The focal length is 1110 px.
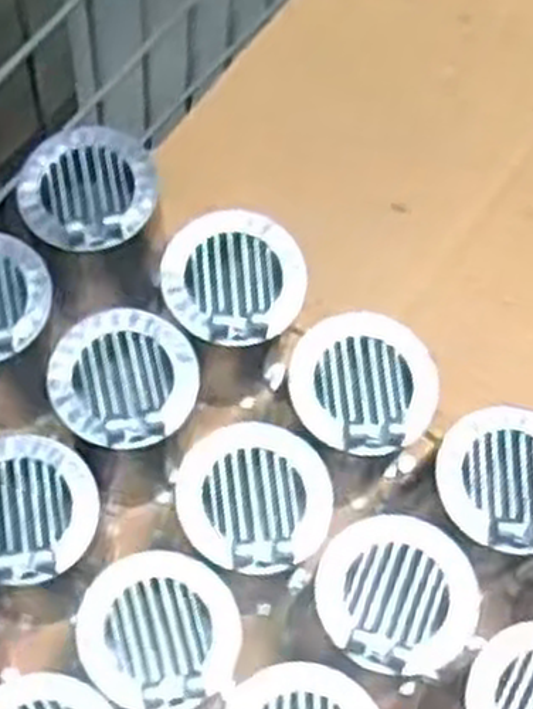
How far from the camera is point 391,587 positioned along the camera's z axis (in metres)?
0.618

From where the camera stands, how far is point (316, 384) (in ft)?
2.141

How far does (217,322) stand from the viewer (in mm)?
656

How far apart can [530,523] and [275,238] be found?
225mm

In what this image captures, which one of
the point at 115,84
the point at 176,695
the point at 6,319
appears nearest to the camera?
the point at 176,695

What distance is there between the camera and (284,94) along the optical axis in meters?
0.872

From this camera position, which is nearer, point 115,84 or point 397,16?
point 115,84

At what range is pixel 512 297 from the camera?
32.34 inches

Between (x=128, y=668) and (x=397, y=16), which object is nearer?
(x=128, y=668)

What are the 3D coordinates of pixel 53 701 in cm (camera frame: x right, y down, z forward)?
(-11.3, 18.4, 57.1)

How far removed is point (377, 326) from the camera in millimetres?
676

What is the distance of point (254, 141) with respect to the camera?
844 millimetres

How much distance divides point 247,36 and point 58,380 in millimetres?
371

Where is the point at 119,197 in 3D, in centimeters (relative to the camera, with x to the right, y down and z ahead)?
(-9.3, -9.7, 70.6)

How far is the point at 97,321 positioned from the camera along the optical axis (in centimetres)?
65.9

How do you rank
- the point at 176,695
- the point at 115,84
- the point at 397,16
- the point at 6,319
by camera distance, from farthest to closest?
the point at 397,16, the point at 115,84, the point at 6,319, the point at 176,695

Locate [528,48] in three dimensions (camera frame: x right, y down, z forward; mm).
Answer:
(197, -231, 903)

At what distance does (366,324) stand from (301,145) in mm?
222

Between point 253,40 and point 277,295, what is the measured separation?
300mm

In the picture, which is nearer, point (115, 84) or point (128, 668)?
point (128, 668)

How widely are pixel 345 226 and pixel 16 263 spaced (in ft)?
0.826

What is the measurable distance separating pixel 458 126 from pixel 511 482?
1.099 ft

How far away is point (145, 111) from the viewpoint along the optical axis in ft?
2.729
